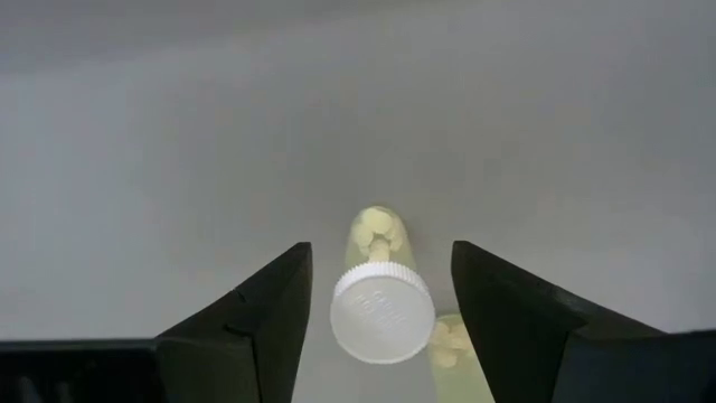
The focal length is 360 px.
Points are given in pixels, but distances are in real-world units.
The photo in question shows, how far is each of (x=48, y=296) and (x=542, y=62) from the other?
23.0 cm

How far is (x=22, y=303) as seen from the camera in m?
0.167

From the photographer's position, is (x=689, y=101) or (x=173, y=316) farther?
(x=173, y=316)

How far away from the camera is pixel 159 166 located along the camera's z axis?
14.5 centimetres

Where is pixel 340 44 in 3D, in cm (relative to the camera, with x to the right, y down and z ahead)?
(-0.6, -5.7, 13.0)

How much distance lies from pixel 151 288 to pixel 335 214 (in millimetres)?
90

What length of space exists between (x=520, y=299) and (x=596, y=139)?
95 mm

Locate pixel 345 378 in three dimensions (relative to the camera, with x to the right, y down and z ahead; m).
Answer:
(-0.006, 0.084, 0.172)

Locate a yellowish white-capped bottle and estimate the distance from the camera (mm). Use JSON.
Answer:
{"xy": [382, 311], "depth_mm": 85}

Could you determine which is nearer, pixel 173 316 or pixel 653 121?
pixel 653 121

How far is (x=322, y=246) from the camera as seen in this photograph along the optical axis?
15.3 cm

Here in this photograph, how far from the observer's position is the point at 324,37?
13.0cm

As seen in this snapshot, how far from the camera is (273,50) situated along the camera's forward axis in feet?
0.433

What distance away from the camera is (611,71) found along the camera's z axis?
129mm

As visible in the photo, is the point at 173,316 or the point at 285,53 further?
the point at 173,316

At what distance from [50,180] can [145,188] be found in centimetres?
4.0

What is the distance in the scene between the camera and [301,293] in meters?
0.087

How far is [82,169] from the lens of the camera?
14.7 cm
